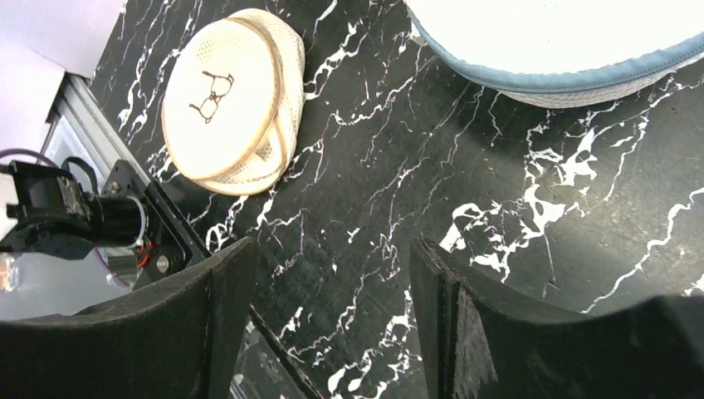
In this picture, how far from the camera is point column 155, row 271? Answer in cm. Tell me briefly.
=> Close to 43.5 cm.
How much distance separates the camera from point column 21, row 223? Answer in cm. Tell me briefly.
=> It's about 31.3 cm away.
Between point column 654, row 155 and point column 207, row 380, which is further from where the shot was taken? Tell me briefly.
=> Point column 654, row 155, I'd say.
What's the depth to point column 61, row 71? Answer in cm. Tell me briefly.
=> About 56.6 cm.
Distance between point column 654, row 155 and point column 61, row 71 please
Answer in cm. Tell me briefly.
=> Best guess: 75.6 cm.
